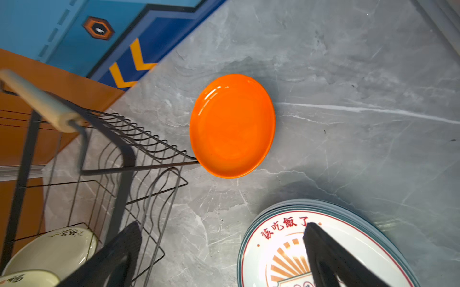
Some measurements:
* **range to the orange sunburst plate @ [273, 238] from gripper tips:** 5.7 in
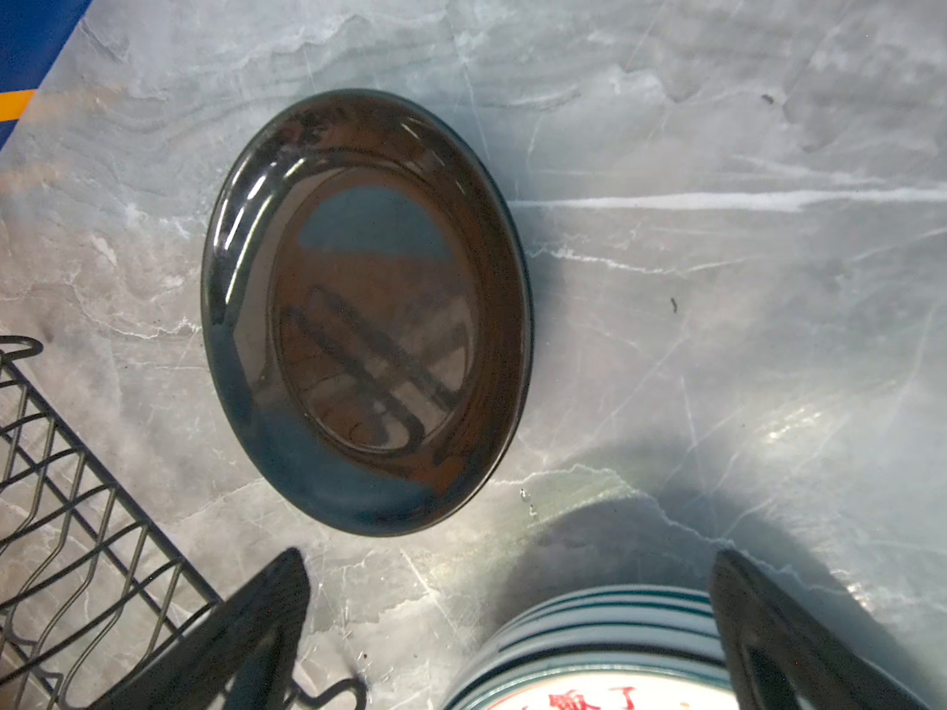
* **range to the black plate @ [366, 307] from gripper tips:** 4.4 in
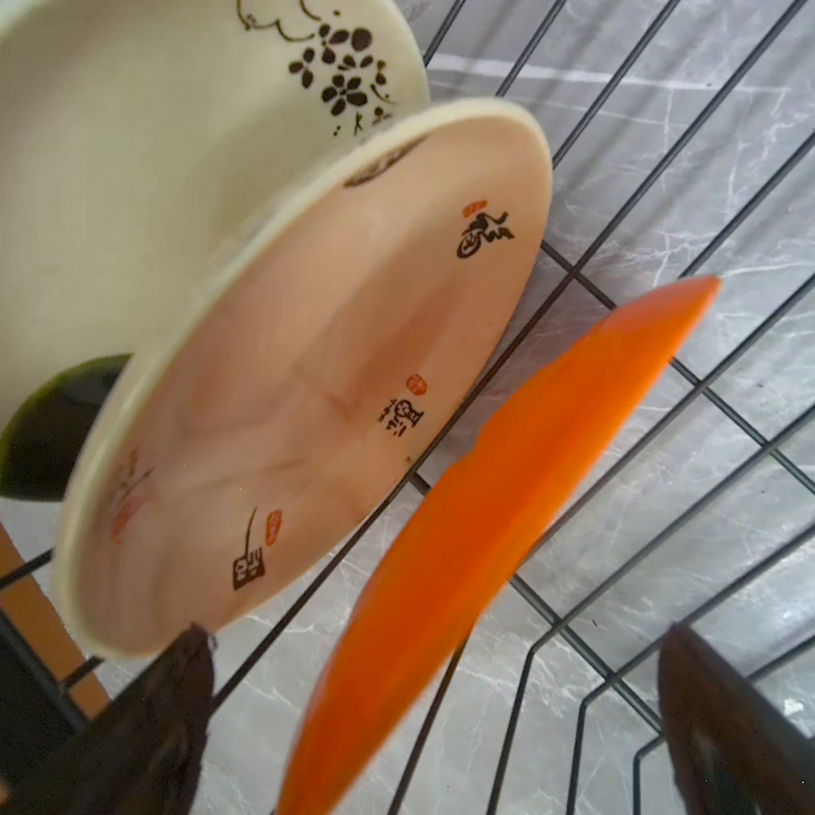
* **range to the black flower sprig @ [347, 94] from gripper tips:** 4.8 in
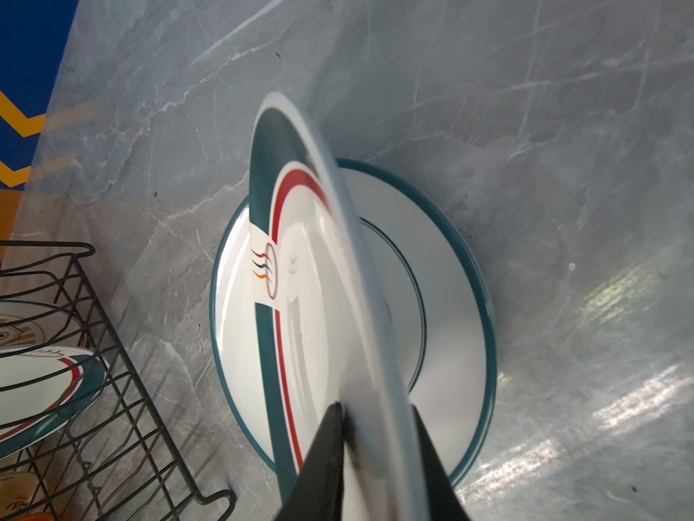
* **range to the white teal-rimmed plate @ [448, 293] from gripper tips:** 2.4 in
